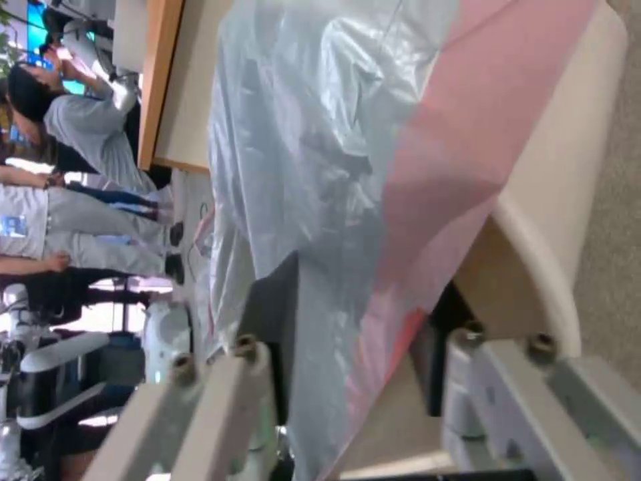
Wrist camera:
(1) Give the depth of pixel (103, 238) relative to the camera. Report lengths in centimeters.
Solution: 210.3 centimeters
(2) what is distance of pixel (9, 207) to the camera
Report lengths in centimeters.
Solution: 174.7 centimeters
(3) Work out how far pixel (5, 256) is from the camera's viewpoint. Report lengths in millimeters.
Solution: 1735 millimeters
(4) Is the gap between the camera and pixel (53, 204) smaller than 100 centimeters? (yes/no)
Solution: no
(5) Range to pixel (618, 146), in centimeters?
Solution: 36.0 centimeters
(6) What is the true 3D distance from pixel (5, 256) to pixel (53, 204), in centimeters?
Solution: 30.0 centimeters
